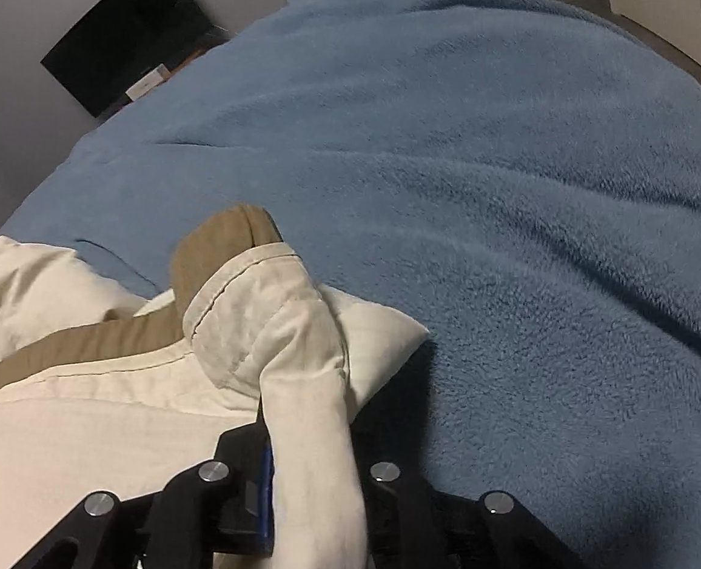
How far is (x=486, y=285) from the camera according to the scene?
13.7cm

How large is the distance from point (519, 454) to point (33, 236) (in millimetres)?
766

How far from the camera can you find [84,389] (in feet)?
0.452

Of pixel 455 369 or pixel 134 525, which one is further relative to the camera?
pixel 455 369

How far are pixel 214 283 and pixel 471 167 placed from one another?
0.411 feet

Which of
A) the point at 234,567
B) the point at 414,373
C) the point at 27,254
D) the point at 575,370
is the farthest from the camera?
the point at 27,254

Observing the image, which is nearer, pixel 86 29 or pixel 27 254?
pixel 27 254

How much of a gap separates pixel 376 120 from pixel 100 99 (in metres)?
1.716

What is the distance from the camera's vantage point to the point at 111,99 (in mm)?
1284

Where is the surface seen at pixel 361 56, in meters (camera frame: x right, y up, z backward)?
(0.015, 0.186, -0.263)

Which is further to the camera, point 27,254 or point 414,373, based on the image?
point 27,254

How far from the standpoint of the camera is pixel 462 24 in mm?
217

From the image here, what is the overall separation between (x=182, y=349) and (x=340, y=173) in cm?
13.2

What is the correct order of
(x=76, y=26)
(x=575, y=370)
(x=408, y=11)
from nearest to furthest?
1. (x=575, y=370)
2. (x=408, y=11)
3. (x=76, y=26)

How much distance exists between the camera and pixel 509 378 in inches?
4.63

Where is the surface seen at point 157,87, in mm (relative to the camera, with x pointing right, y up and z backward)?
(-421, 462, -680)

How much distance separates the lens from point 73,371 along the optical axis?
14.4 cm

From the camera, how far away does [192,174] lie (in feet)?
1.050

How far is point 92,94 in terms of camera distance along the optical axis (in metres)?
1.232

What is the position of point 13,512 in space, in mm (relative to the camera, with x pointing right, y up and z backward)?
(-142, -98, -86)

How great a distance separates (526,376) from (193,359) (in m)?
0.125

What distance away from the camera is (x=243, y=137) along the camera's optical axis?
31.2cm

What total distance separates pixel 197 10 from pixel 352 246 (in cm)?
155.5
